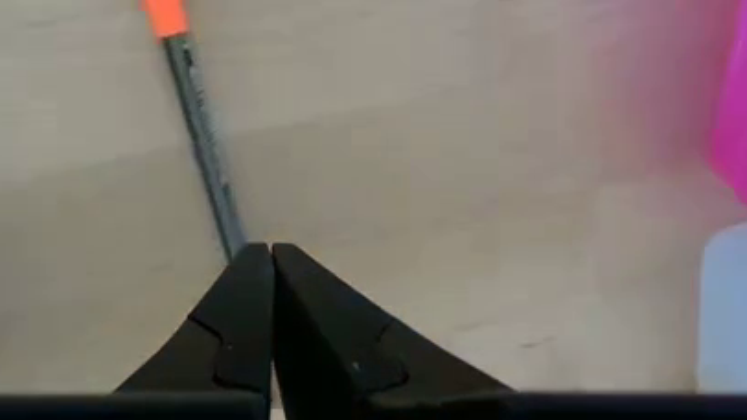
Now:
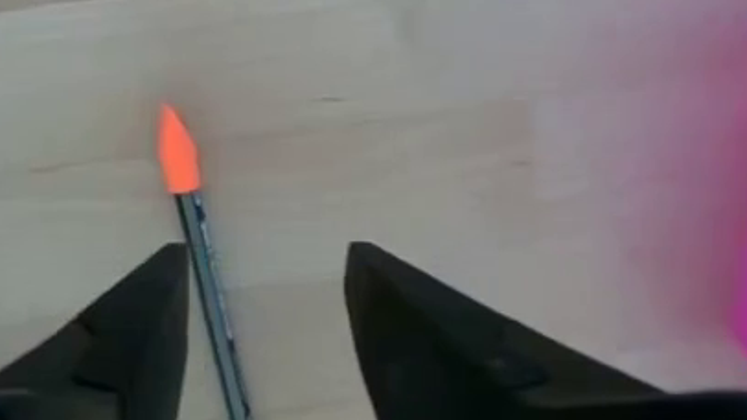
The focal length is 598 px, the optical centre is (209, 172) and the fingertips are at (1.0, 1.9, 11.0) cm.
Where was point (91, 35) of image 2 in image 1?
out of view
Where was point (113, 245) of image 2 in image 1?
[108, 97]
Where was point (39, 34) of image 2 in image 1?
out of view
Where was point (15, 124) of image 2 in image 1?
out of view
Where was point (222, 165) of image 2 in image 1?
[207, 8]
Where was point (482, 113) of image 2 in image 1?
out of view
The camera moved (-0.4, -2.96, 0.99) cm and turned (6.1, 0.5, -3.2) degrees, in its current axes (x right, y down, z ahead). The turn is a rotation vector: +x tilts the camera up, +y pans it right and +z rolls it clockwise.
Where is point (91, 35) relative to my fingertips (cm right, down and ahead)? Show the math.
Same point in image 1: out of view, so can't triangulate
Depth ≈ 17.8 cm
Right of the camera = (x - centre x) × depth / focal length = (91 - 209) × 17.8 / 598 = -3.5 cm
Down from the camera = (y - centre y) × depth / focal length = (35 - 172) × 17.8 / 598 = -4.1 cm
Offset = (right, down, depth) - fingertips = (-3.5, -4.1, 17.8) - (1.0, 1.9, 11.0) = (-4.5, -6.0, 6.8) cm
If I closed now, would that point be between the fingertips? no
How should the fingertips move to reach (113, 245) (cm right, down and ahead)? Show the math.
Same point in image 1: (108, 97)
Lens distortion: small
Without the rotation = (108, 97) rotated by (-6.1, -0.5, 3.2) degrees = (106, 155)
Shift in y = 155 - 245 = -90 px
Pixels from centre = 155 - 172 = -17 px
Depth = (focal length × move down - pixels from centre × move ahead) / shift = (598 × (-2.96) - (-17) × 0.99) / (-90) = (-1770.08 - (-16.83)) / (-90) = -1753.25 / (-90) = 19.5 cm
Right of the camera = (x - centre x) × depth / focal length = (113 - 209) × 19.5 / 598 = -3.1 cm
Down from the camera = (y - centre y) × depth / focal length = (245 - 172) × 19.5 / 598 = 2.4 cm
Offset = (right, down, depth) - fingertips = (-3.1, 2.4, 19.5) - (1.0, 1.9, 11.0) = (-4.1, 0.5, 8.5) cm
If I closed now, would that point be between the fingertips? no
